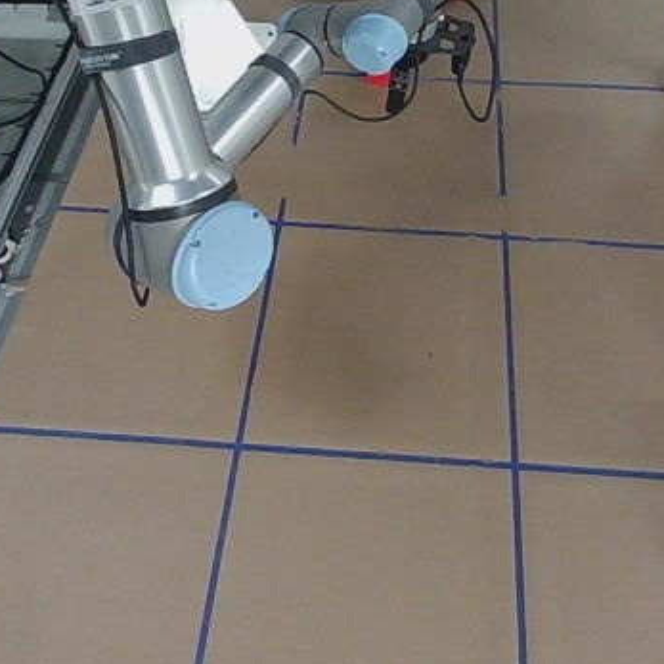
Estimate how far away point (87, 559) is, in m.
0.94
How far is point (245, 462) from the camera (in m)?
1.01
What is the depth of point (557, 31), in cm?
156.5
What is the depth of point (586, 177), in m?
1.32
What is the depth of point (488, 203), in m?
1.28
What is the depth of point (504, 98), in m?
1.45
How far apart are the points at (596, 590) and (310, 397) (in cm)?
46.6
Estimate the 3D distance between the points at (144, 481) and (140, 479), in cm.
0.6
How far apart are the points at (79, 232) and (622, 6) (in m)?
1.27
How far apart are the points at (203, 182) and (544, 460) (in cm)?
63.5
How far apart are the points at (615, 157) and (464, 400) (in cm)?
59.3
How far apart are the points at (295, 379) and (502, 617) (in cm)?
43.2
